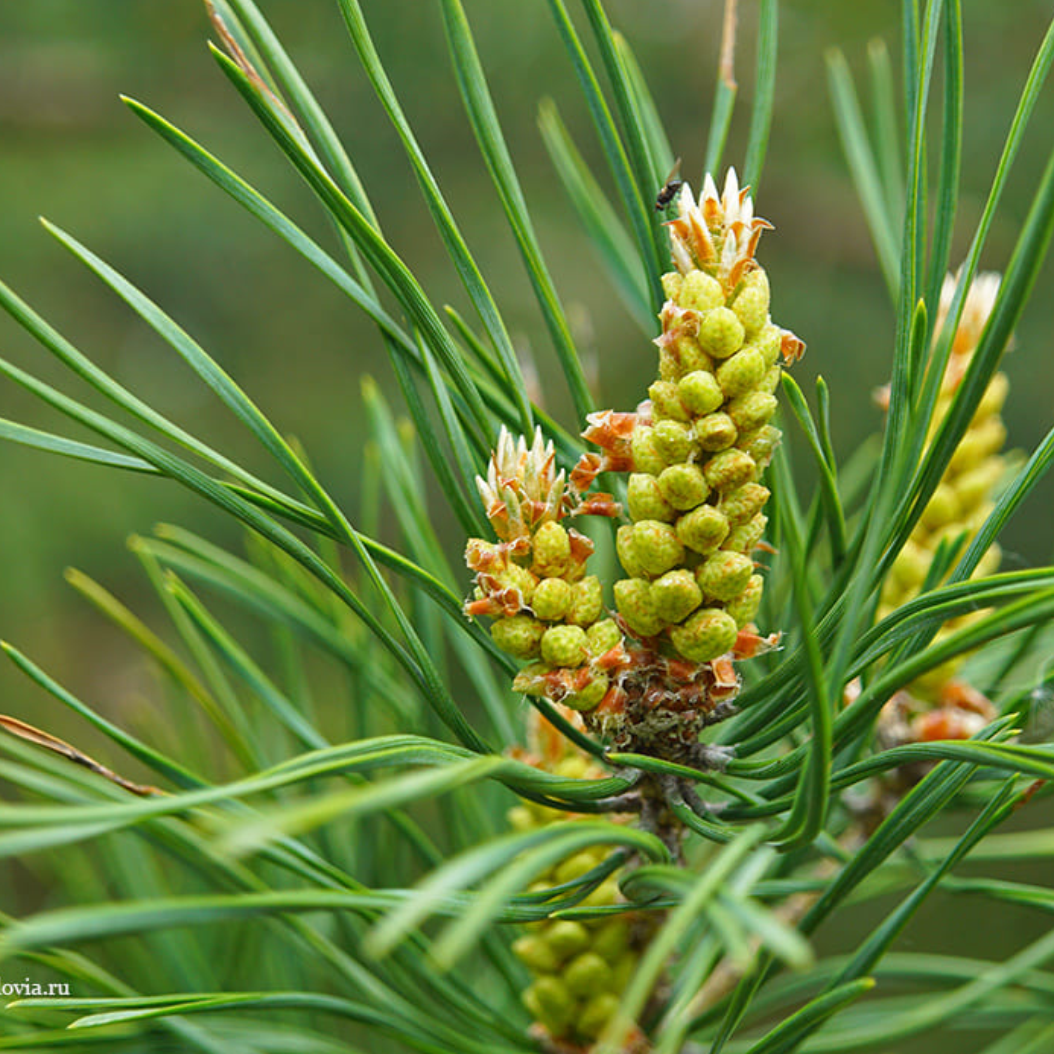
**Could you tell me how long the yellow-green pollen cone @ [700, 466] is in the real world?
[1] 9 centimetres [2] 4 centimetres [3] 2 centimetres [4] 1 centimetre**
2

